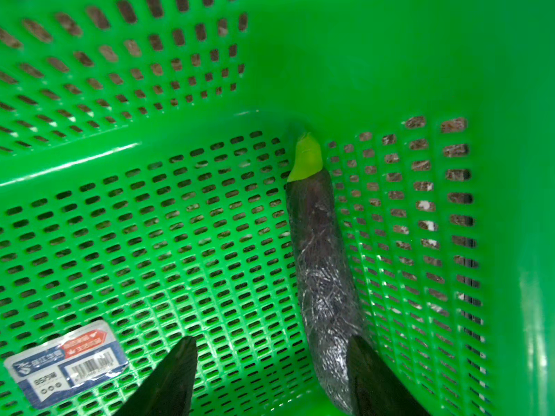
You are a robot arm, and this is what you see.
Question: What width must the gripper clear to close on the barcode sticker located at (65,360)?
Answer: 35 millimetres.

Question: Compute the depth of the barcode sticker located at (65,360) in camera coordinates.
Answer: 135 millimetres.

